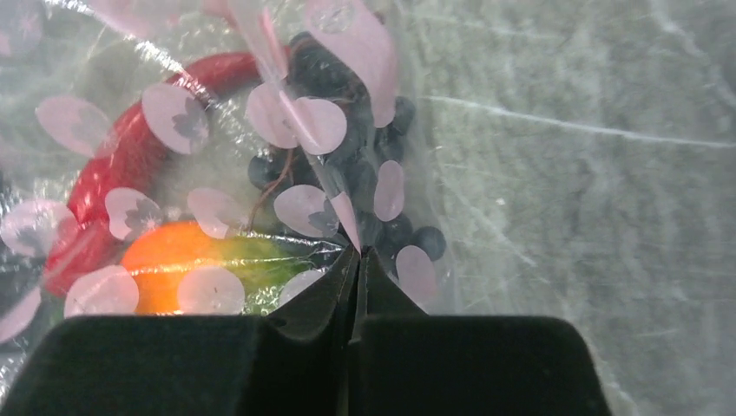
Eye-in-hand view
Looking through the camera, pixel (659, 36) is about 7.9 in away.
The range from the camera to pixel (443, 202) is 8.4 in.
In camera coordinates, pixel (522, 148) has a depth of 8.3 in.
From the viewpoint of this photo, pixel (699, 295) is 9.4 in away.
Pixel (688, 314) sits 9.5 in from the camera.
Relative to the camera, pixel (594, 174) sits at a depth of 8.5 in.
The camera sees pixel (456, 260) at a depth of 8.7 in.
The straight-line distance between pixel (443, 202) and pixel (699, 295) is 7.1 in.
